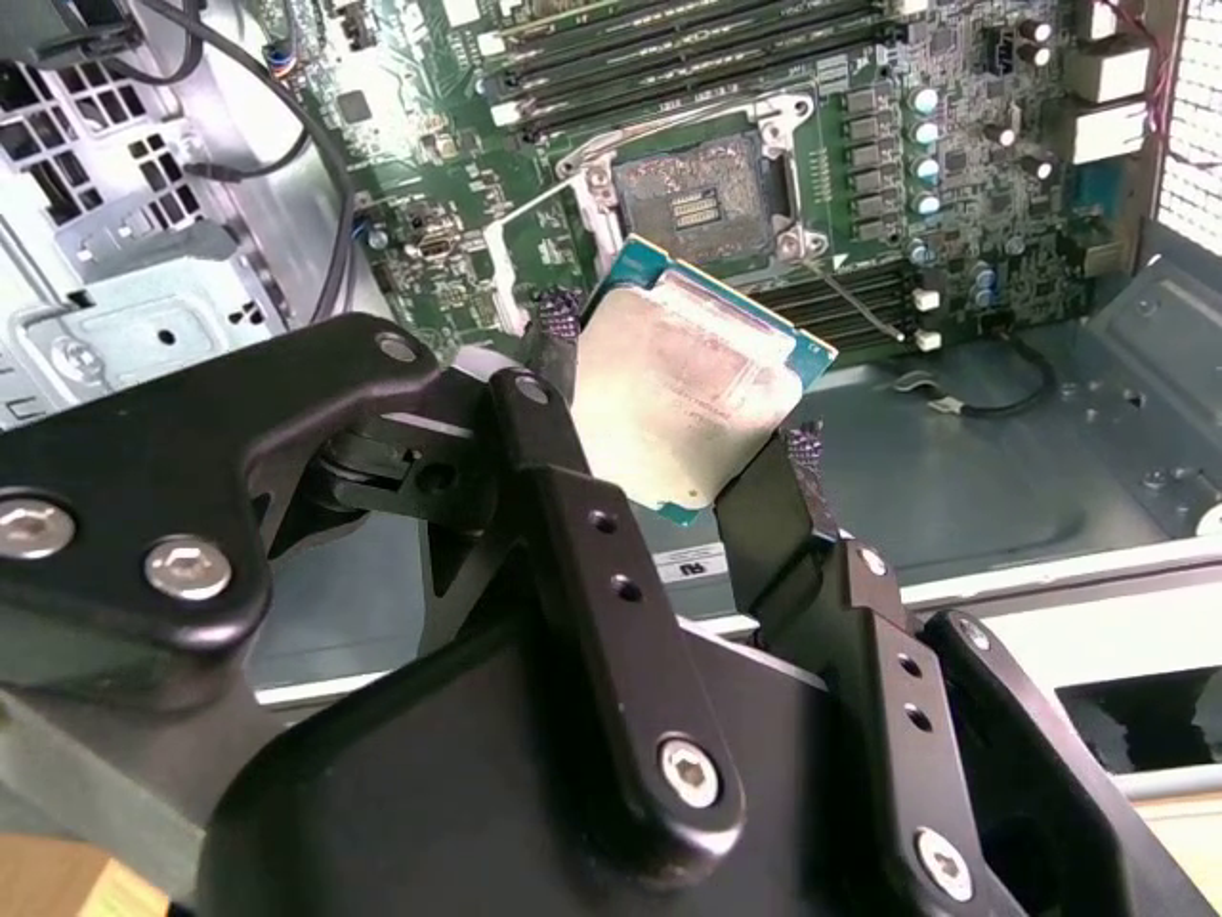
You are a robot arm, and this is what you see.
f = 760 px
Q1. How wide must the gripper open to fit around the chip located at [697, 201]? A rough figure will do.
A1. 6cm wide.

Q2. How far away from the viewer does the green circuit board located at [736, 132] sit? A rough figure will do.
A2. 29cm from the camera.

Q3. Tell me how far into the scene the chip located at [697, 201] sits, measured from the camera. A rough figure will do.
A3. It's 31cm away.

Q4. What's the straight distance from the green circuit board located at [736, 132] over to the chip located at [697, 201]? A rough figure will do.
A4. Estimated: 3cm.

